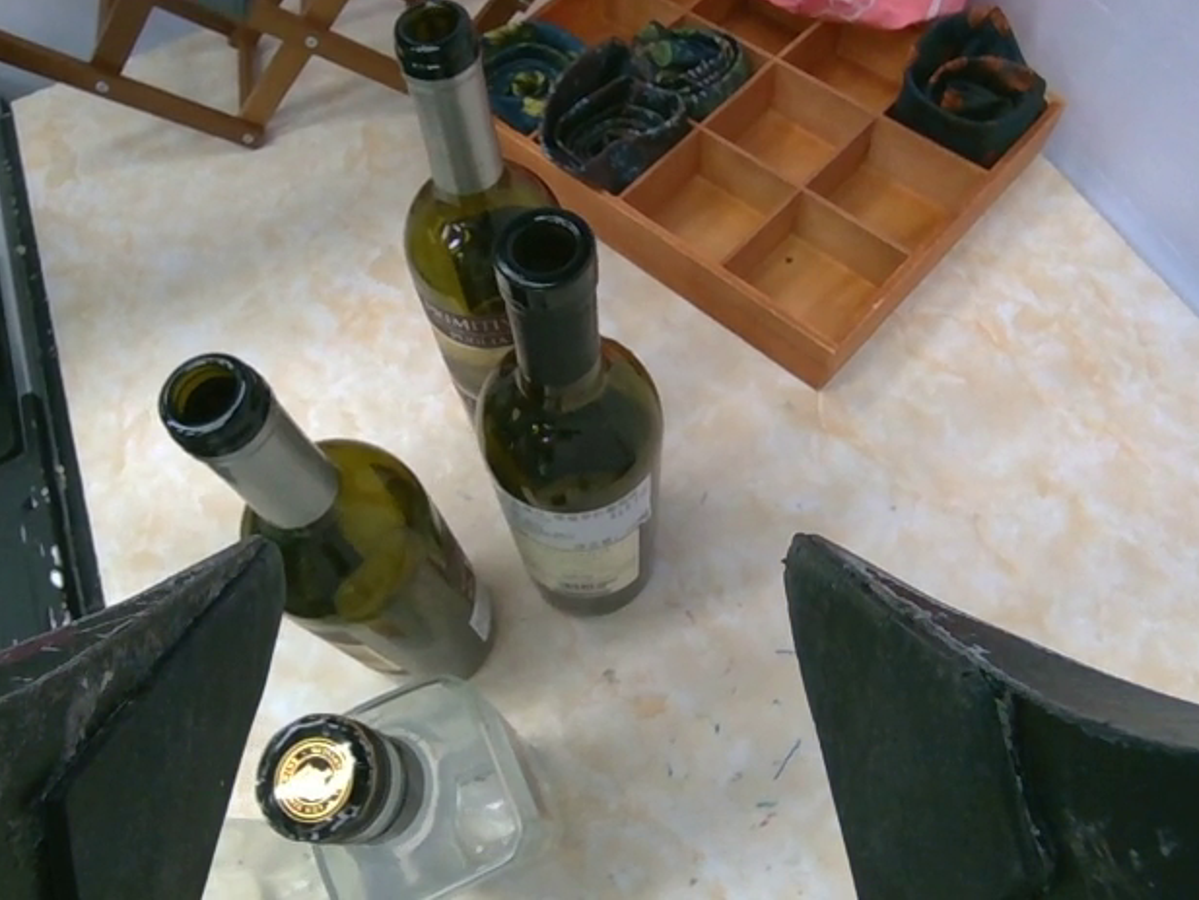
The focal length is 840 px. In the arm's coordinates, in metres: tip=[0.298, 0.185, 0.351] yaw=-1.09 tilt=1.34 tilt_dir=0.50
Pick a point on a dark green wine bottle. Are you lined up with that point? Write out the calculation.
Dark green wine bottle: pixel (570, 418)
Spot straight below the gripper: (579, 763)
Offset right in the picture ≈ 0.002 m
Offset up in the picture ≈ 0.095 m
Picture right, in the arm's axes = (cos(yaw), sin(yaw)) = (cos(-1.09), sin(-1.09)) = (0.462, -0.887)
Picture up, in the arm's axes = (-sin(yaw), cos(yaw)) = (0.887, 0.462)
Move = offset right × picture right + offset up × picture up = 0.002 × (0.462, -0.887) + 0.095 × (0.887, 0.462) = (0.085, 0.042) m
New position = tip + move = (0.298, 0.185) + (0.085, 0.042) = (0.383, 0.227) m
Distance to move = √(0.085² + 0.042²) = 0.095 m
Lined up (within 0.02 m)? 0.095 ≥ 0.02, so no
